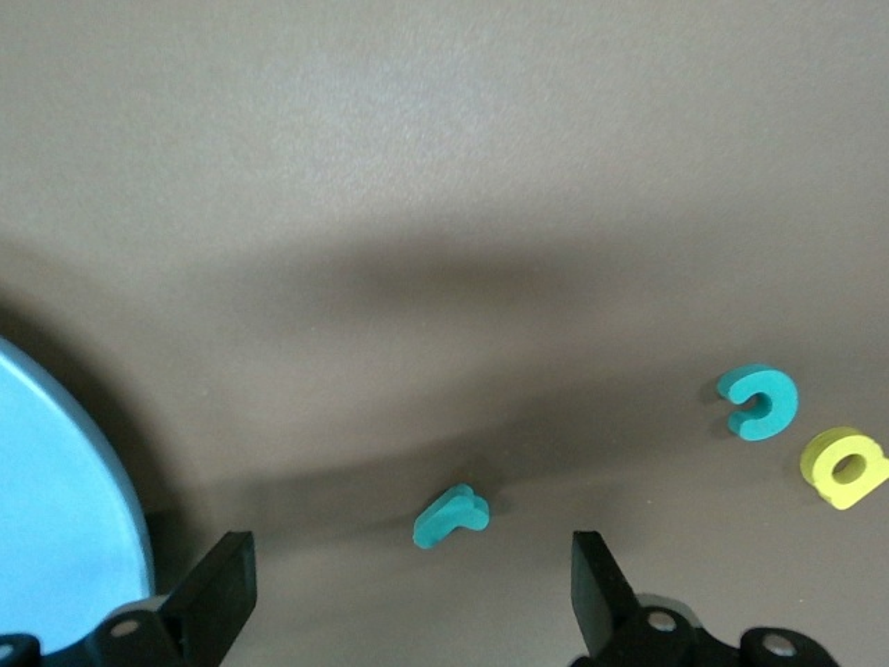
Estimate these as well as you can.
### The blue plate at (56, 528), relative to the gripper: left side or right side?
left

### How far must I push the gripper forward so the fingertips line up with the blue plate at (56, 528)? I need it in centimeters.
1.3

